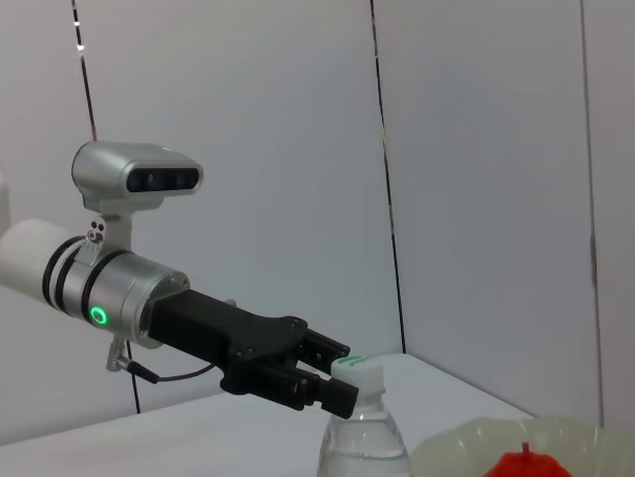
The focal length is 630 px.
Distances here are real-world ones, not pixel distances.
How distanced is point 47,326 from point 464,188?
552mm

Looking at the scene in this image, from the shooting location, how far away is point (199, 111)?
85.4 cm

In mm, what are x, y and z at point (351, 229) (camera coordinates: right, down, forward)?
(50, -13, 946)

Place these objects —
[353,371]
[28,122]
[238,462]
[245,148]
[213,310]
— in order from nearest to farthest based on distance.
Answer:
[353,371] → [213,310] → [238,462] → [28,122] → [245,148]

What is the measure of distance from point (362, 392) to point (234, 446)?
391 mm

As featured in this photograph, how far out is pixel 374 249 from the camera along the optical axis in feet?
3.155

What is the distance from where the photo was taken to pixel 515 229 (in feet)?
2.281

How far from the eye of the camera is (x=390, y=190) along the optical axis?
956 mm

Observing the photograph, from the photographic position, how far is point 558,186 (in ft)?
2.045

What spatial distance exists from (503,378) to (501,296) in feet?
0.334

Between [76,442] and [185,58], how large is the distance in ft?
1.648

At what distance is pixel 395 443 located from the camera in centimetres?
38.8

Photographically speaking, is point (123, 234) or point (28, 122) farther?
point (28, 122)

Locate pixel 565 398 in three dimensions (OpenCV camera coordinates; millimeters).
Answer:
(257, 166, 661)

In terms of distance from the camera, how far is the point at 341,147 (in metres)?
0.927

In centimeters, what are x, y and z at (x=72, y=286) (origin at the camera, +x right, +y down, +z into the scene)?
(-16.7, 3.3, 43.9)

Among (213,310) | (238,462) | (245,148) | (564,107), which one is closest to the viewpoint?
(213,310)

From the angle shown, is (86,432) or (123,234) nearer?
(123,234)

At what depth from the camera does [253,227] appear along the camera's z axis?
2.937ft

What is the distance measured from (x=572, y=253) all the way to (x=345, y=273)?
1.282 feet

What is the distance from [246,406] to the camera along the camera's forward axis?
835 millimetres

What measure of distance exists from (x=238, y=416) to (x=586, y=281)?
44.7 centimetres

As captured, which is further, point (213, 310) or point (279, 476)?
point (279, 476)
